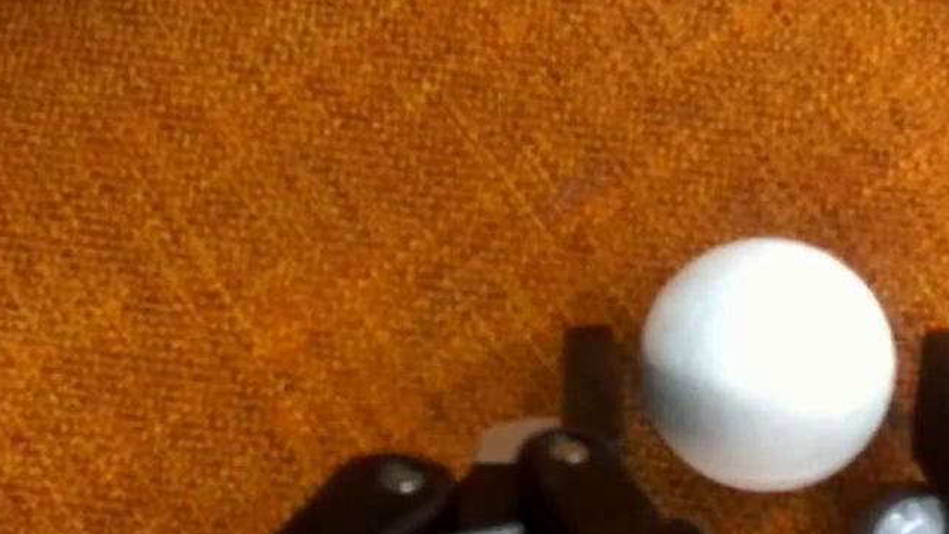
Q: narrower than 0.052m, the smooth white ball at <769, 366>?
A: yes
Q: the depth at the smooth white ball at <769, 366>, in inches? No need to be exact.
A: 6in
